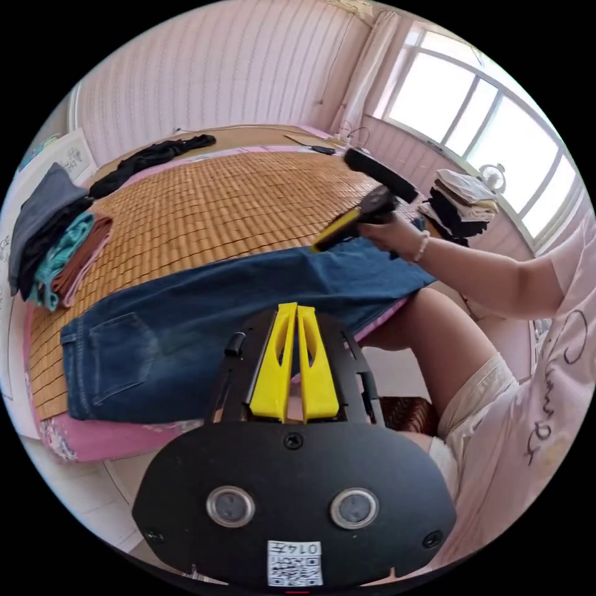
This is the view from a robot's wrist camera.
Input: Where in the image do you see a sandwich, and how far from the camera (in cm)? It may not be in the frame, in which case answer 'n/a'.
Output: n/a
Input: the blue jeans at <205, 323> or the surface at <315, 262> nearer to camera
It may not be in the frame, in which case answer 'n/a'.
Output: The blue jeans at <205, 323>
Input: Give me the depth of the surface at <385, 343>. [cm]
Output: 59.5 cm
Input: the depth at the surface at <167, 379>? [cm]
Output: 21.8 cm
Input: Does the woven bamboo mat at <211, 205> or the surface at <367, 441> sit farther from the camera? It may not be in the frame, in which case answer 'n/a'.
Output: The woven bamboo mat at <211, 205>
